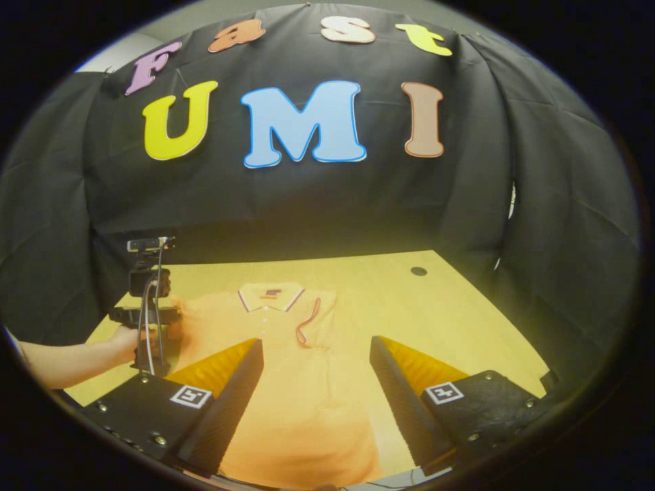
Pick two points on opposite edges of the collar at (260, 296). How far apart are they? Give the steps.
Physical span ≈ 15.7 cm
Endpoints: (239, 297), (299, 296)
Span in pixels = √((299 − 239)² + (297 − 296)²) = 60 px
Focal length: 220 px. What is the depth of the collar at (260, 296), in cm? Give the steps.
Distance = focal length × physical span ÷ span in pixels = 220 × 15.7 ÷ 60 = 57.6 cm
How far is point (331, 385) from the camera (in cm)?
31.1
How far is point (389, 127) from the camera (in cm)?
52.9
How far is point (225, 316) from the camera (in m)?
0.470
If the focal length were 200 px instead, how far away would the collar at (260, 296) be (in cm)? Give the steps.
Distance = focal length × physical span ÷ span in pixels = 200 × 15.7 ÷ 60 = 52.3 cm
